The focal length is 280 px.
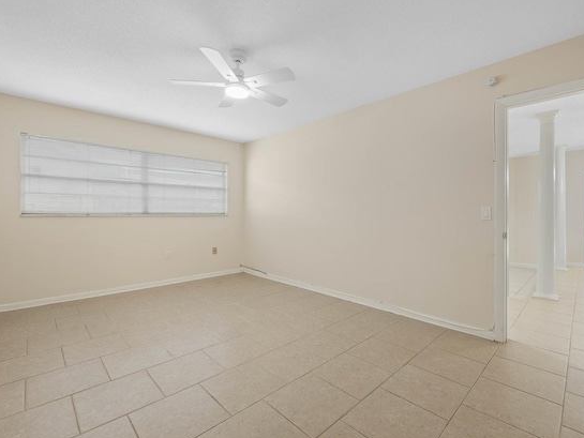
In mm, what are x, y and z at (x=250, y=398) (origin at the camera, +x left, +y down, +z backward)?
(264, 1131, -1794)

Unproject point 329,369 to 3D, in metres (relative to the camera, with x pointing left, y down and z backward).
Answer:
(-0.28, 1.13, -2.15)

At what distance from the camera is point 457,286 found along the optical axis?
2890 mm

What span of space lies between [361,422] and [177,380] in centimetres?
124

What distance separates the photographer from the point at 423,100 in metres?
3.09

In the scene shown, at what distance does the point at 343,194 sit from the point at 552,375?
2595 mm

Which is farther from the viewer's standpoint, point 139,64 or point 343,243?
point 343,243

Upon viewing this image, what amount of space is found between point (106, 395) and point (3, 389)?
71 centimetres

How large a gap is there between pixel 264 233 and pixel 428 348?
3.26 m

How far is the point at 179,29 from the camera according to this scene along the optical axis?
2.09 metres

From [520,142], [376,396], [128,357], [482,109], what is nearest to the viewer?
[376,396]

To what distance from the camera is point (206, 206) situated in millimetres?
5100

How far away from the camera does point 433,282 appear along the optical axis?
305 cm

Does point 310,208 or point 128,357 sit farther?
point 310,208

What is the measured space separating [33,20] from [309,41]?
2.01 m

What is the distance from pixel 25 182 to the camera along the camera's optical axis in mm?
3401

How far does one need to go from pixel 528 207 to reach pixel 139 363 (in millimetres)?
7704

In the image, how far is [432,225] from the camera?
3.06 metres

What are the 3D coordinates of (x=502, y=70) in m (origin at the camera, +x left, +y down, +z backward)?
(-1.90, -1.35, -2.59)

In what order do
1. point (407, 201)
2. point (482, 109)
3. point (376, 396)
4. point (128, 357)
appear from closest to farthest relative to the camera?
1. point (376, 396)
2. point (128, 357)
3. point (482, 109)
4. point (407, 201)

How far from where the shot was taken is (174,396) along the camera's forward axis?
180 cm

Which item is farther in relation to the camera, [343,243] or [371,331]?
[343,243]

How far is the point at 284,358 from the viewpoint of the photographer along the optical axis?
2.31 m
